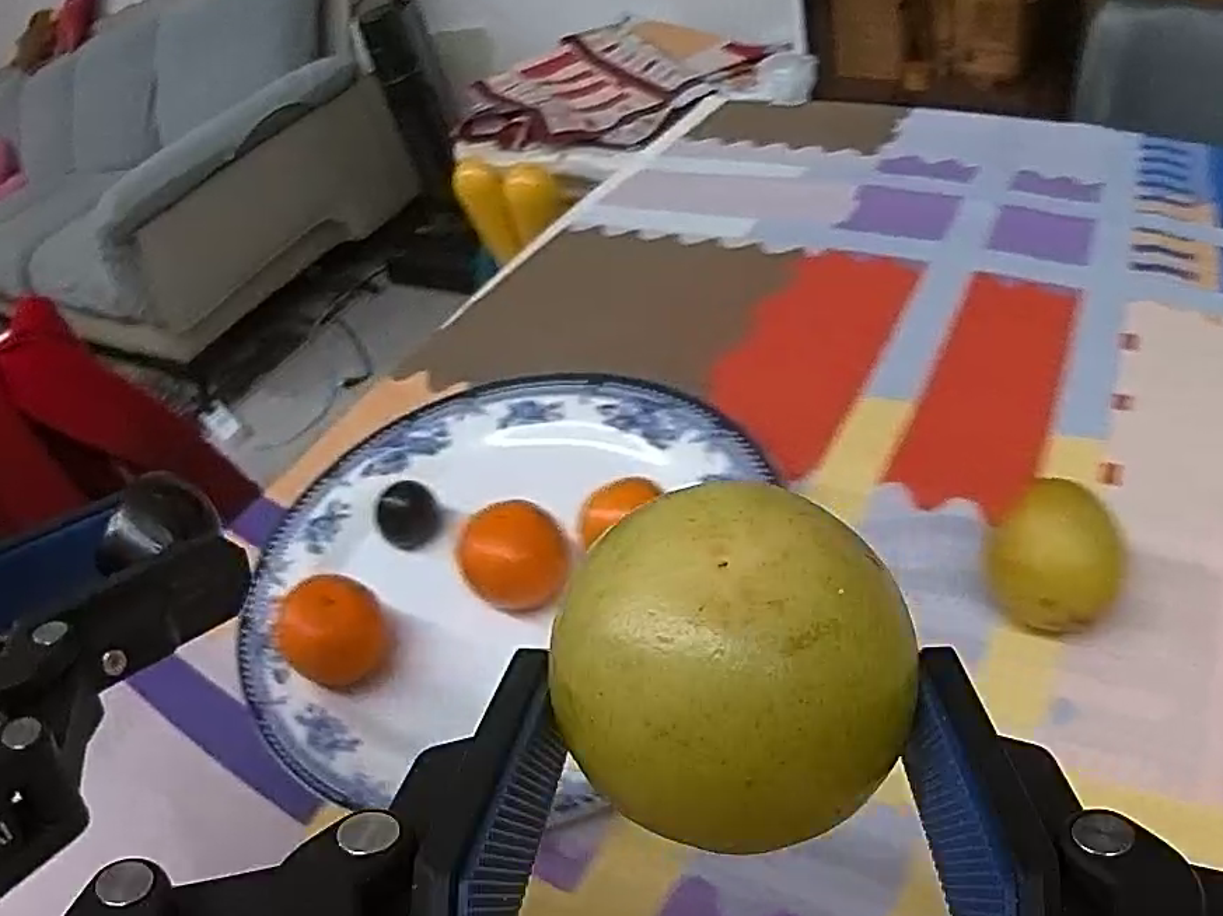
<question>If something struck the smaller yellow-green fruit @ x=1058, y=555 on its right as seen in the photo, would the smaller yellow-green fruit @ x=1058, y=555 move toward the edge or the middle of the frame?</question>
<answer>the middle</answer>
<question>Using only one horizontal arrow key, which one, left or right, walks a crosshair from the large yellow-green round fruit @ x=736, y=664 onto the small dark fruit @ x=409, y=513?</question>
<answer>left</answer>
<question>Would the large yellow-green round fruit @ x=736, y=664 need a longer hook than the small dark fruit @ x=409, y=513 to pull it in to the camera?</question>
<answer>no</answer>
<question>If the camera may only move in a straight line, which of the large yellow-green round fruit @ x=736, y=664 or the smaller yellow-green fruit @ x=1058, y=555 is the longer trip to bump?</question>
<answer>the smaller yellow-green fruit</answer>
